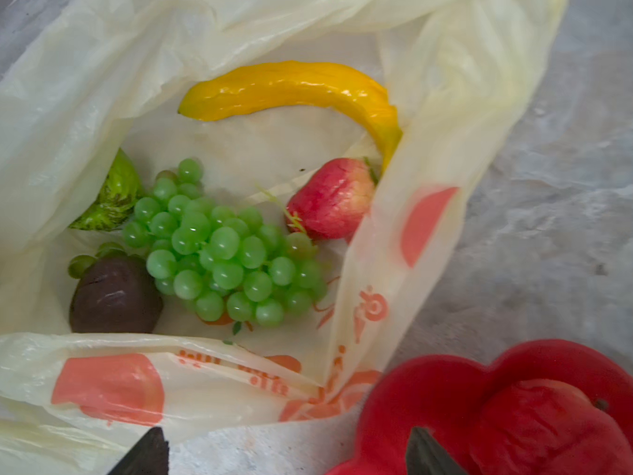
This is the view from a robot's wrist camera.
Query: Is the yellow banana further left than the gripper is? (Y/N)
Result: Y
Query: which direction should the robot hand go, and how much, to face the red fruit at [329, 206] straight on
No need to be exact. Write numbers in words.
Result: Right: three centimetres; up: two centimetres
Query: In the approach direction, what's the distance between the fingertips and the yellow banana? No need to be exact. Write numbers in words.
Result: Twenty-three centimetres
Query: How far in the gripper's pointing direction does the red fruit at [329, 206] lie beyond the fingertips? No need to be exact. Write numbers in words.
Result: Fifteen centimetres
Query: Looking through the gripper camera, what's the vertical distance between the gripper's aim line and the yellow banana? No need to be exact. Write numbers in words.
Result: Up: nine centimetres
